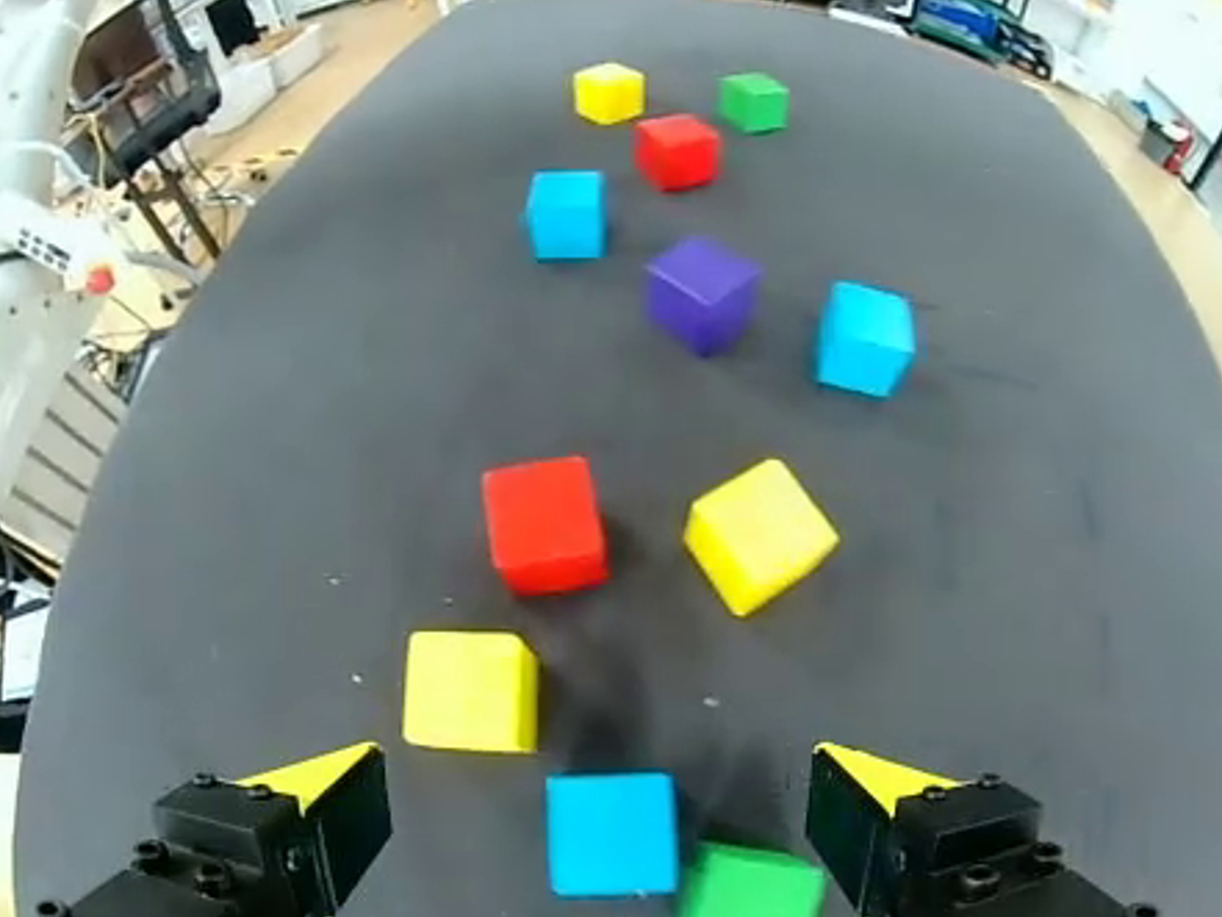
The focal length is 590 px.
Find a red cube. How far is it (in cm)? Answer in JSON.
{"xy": [541, 519], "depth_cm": 16.1}
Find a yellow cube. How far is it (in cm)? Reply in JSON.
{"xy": [757, 533], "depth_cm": 15.9}
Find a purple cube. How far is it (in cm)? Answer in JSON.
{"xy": [702, 283], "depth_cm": 19.4}
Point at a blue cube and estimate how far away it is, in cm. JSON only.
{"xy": [611, 824], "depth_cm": 13.1}
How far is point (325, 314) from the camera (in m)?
0.23
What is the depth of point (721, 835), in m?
0.16
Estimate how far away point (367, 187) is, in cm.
27.2
